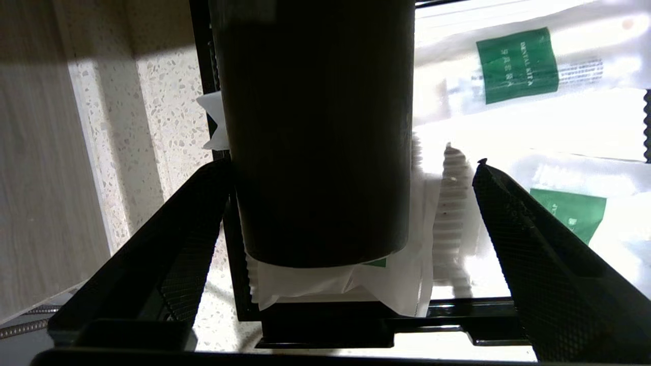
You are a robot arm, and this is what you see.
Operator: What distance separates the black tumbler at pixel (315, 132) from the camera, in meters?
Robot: 0.103
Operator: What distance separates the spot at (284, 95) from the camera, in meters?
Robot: 0.101
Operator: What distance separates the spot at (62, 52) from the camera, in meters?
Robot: 0.204
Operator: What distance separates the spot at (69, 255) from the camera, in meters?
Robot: 0.196
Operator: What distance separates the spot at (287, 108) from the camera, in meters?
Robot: 0.102
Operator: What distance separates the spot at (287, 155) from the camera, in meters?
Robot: 0.108
